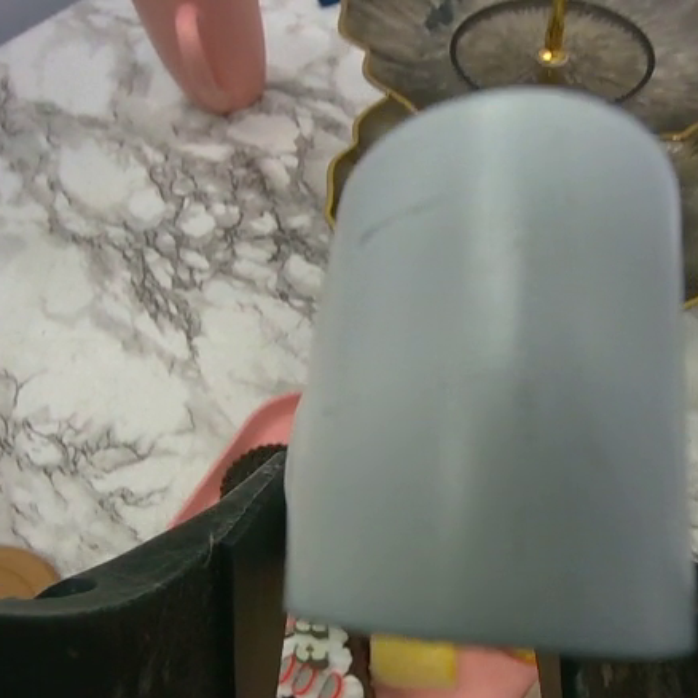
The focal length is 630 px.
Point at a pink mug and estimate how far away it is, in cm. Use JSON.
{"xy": [207, 40], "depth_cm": 40.9}
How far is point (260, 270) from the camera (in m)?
0.40
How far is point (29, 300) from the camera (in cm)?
38.9
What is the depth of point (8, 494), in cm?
32.5
